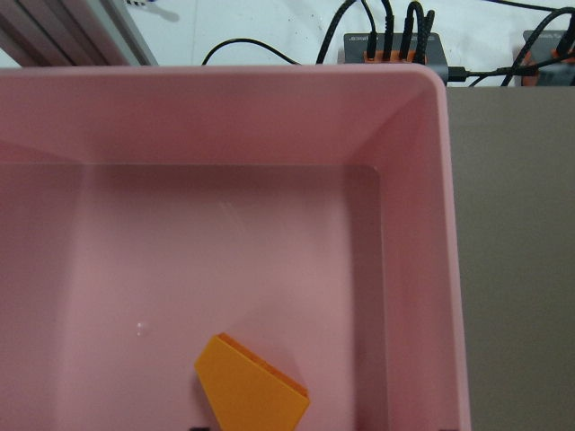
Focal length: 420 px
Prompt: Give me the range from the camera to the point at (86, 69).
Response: It's about 7.5 in away.

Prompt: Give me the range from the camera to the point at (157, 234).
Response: It's about 10.8 in away.

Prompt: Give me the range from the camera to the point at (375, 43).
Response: It's about 14.9 in away.

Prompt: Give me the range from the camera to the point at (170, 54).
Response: It's about 17.1 in away.

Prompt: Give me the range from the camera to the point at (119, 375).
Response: It's about 10.0 in away.

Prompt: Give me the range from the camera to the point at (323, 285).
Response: It's about 10.4 in away.

